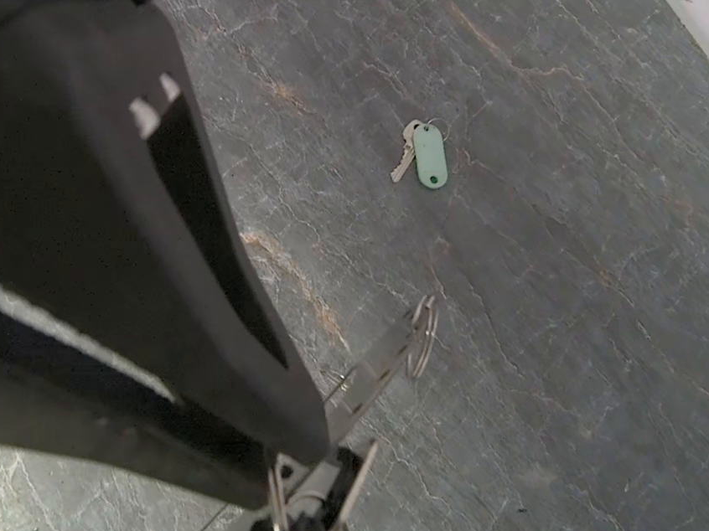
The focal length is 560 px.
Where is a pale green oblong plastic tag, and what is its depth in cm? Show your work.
Location: (431, 145)
Endpoints: (426, 124), (434, 188)
Apparent size = sqrt((434 - 426)^2 + (188 - 124)^2) = 64 px
Physical size: about 4.7 cm
Depth = focal length * physical size / apparent size = 560 * 4.7 / 64 = 41.1 cm
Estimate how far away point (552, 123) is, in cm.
44.8
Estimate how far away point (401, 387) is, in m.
0.372
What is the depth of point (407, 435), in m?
0.363
